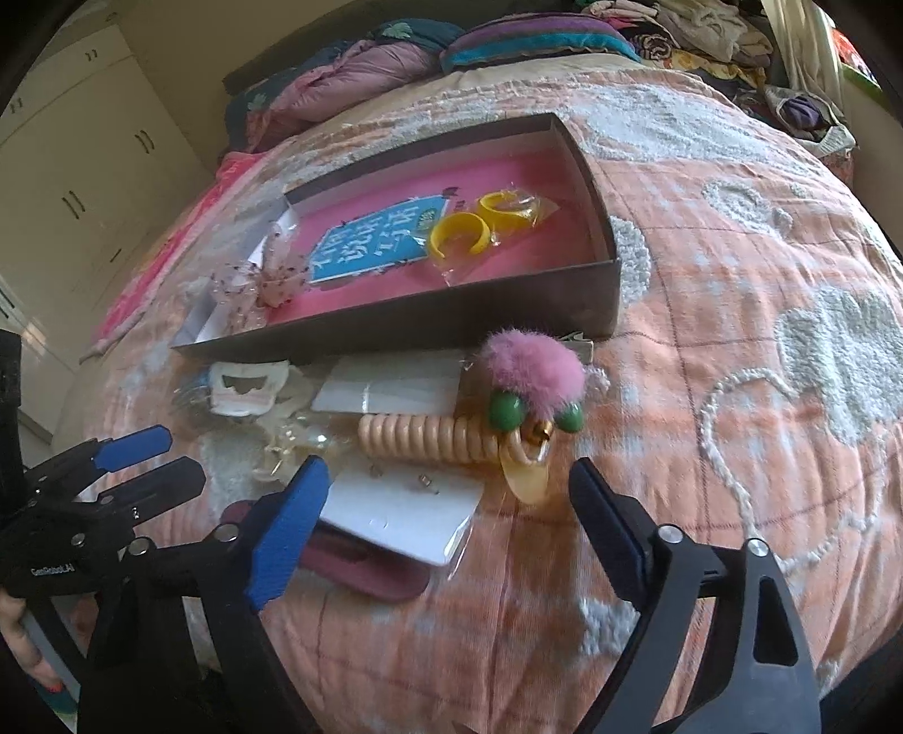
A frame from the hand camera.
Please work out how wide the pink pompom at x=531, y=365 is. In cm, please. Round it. 2 centimetres
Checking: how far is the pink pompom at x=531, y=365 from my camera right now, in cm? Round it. 11 centimetres
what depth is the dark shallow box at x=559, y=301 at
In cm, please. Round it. 13 centimetres
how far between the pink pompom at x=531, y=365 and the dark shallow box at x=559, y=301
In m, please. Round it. 0.04 metres
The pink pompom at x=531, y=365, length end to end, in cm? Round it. 4 centimetres
